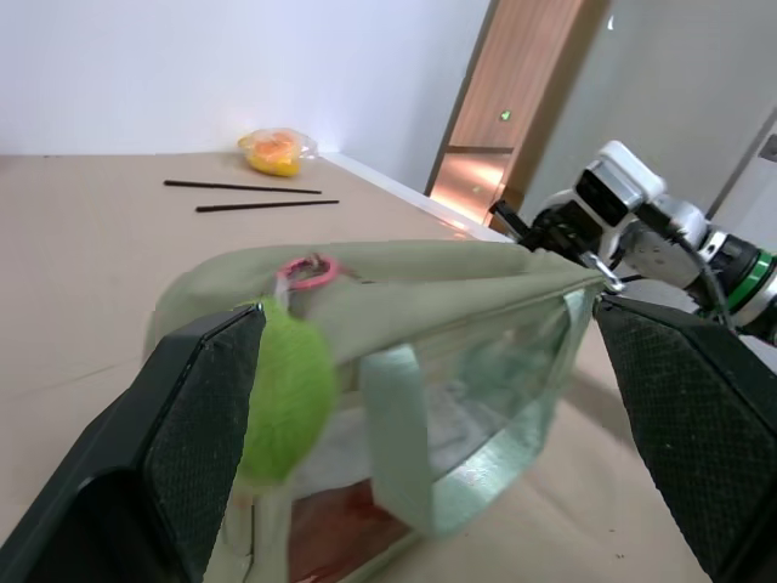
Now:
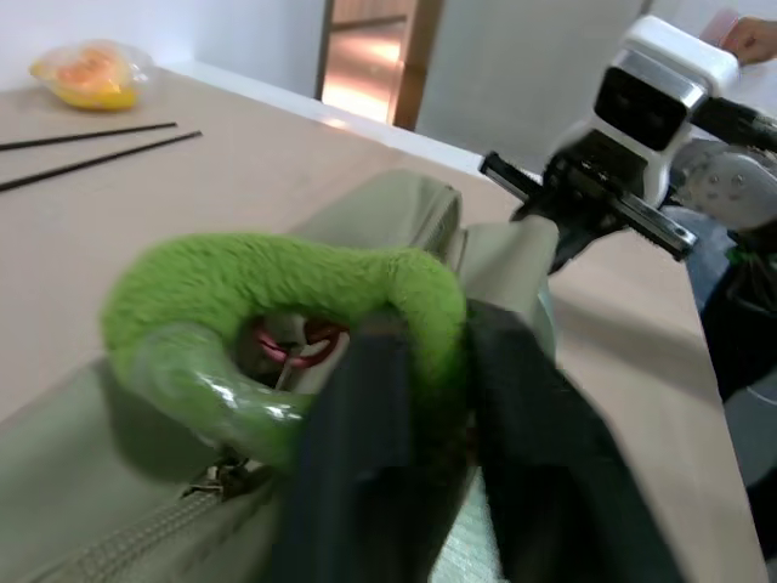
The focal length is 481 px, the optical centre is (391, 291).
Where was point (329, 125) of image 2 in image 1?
[432, 214]
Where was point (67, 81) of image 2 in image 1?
[260, 152]
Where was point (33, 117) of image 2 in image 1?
[230, 170]
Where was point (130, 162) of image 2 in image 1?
[288, 210]
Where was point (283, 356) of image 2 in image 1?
moved
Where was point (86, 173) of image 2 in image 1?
[260, 210]
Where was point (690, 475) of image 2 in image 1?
hidden
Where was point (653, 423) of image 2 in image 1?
hidden
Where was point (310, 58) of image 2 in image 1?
[425, 168]
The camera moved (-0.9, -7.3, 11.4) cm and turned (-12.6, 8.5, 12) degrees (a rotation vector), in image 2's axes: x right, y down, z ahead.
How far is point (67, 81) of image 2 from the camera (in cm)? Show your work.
Match in image 1: (260, 152)
Lens distortion: too large to triangulate
Estimated depth ≈ 46.6 cm
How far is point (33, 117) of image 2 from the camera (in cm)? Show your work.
Match in image 1: (230, 170)
Lens distortion: too large to triangulate
Estimated depth ≈ 46.7 cm
